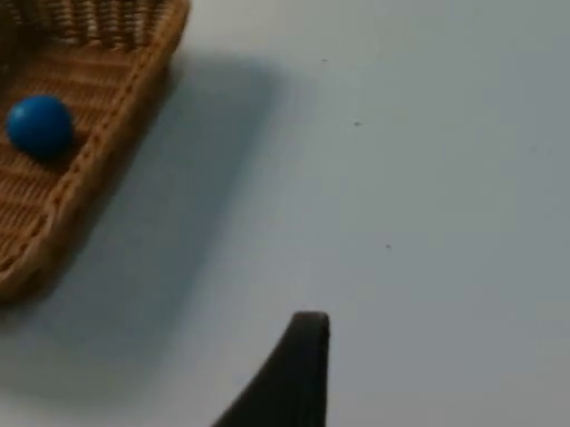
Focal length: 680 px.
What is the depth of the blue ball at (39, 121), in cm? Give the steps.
Actual span ~ 4.6 cm
Edges: (39, 96), (39, 159)
Span in the image = 159 - 96 = 63 px
Distance from the camera = focal length * actual span / span in the image = 680 * 4.6 / 63 = 49.7 cm
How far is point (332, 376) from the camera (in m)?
0.41
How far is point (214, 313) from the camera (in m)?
0.43
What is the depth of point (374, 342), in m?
0.42
